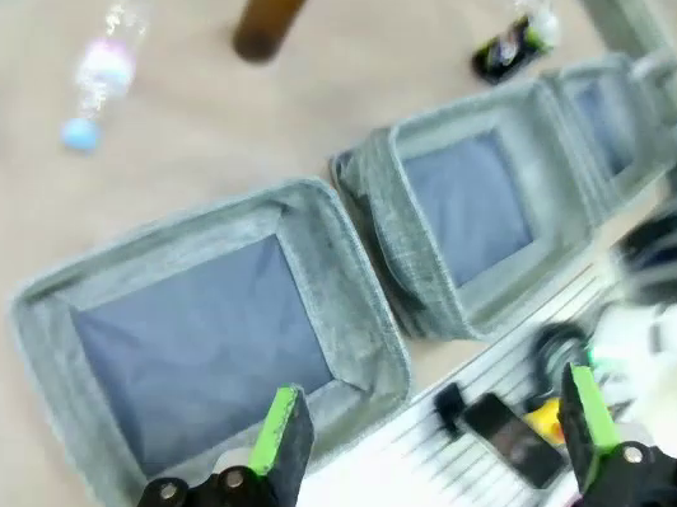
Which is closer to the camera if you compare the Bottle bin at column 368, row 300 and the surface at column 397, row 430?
Bottle bin at column 368, row 300
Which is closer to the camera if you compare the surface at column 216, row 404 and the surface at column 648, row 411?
surface at column 216, row 404
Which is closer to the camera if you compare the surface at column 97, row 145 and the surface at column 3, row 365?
surface at column 3, row 365
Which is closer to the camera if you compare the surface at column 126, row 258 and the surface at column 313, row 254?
surface at column 126, row 258
